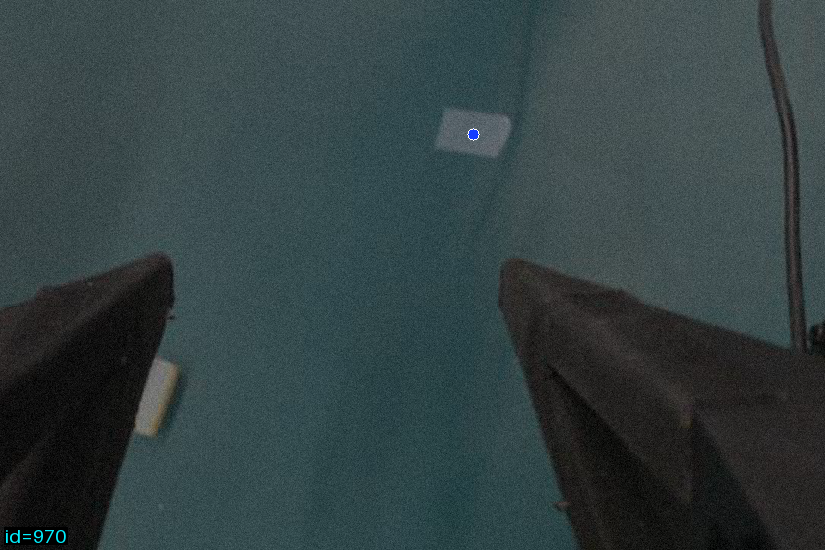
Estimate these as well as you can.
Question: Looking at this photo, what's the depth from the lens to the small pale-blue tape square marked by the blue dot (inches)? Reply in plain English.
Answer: Somewhere near 15.0 in.

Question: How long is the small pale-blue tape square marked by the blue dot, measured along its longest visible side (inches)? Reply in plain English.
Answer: I'd guess 1.1 in.

